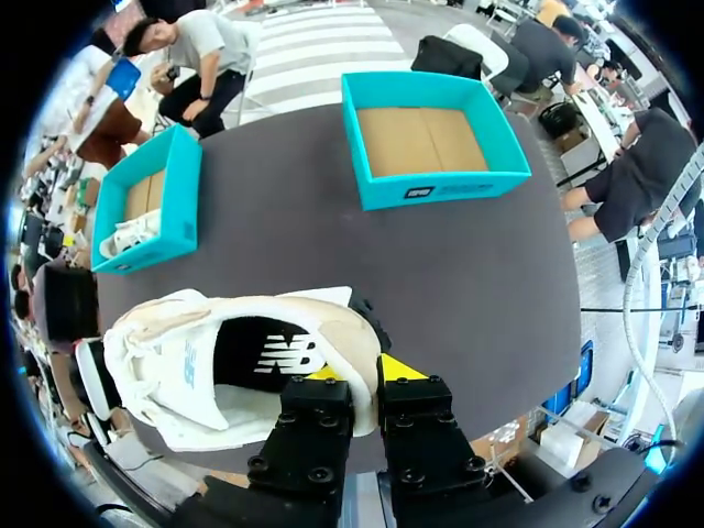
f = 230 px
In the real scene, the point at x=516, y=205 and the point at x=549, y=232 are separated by 6.0 inches, point to point.
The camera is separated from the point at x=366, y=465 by 17.2 inches.
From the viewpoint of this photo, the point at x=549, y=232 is 21.0 inches away.
